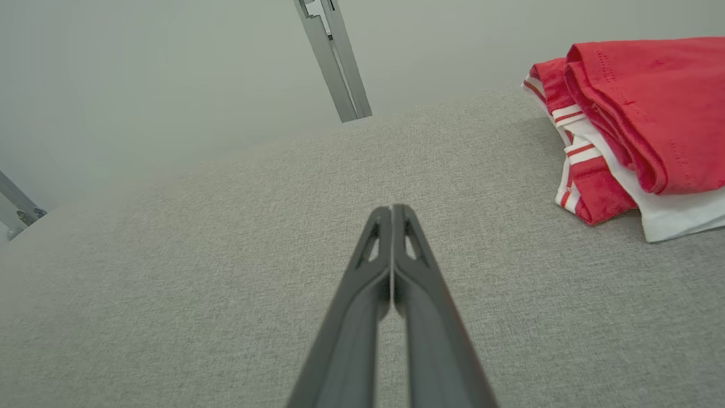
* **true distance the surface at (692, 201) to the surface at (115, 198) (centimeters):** 63.6
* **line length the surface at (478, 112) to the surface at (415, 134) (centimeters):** 7.5
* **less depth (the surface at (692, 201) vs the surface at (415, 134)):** surface at (692, 201)
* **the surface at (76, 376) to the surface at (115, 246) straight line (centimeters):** 15.7
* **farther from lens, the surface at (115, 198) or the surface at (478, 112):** surface at (115, 198)
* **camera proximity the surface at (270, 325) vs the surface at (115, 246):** surface at (270, 325)
